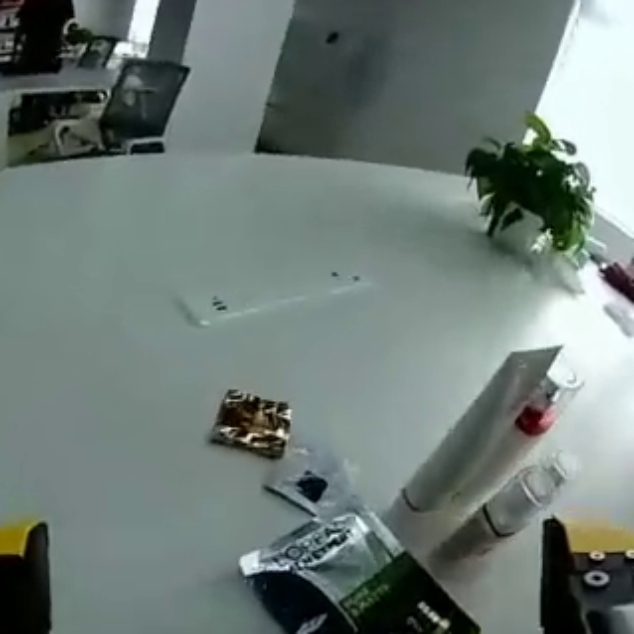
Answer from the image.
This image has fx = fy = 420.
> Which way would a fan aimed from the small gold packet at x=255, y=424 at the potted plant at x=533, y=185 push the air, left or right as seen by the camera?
right
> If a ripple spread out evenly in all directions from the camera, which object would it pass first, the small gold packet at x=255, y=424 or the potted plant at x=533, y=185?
the small gold packet
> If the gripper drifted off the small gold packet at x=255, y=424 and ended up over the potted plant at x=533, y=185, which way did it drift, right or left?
right
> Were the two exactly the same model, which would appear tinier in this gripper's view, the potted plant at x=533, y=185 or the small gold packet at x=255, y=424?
the potted plant
